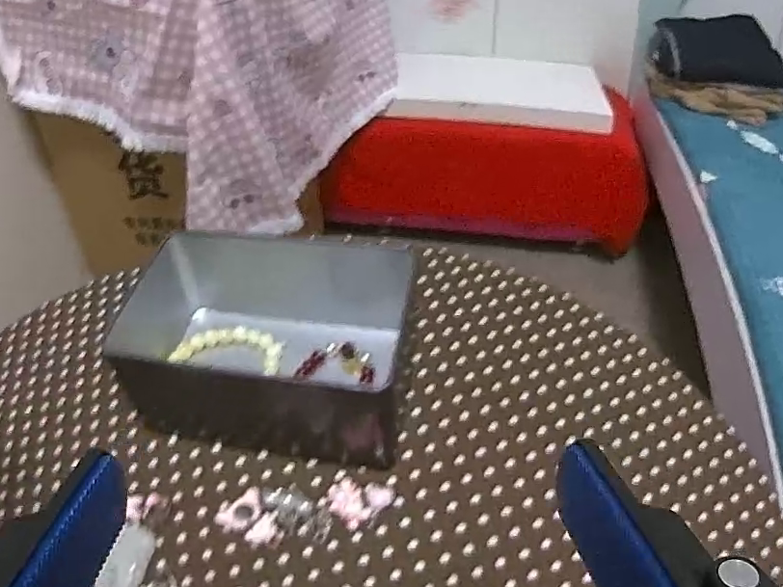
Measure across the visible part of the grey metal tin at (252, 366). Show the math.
Physical span ~ 11.7 cm
Opposite edges: (243, 450), (268, 236)
Span in pixels = sqrt((268 - 243)**2 + (450 - 236)**2) = 215 px
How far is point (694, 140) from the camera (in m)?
1.05
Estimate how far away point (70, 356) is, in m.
0.37
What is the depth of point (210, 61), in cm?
80.5
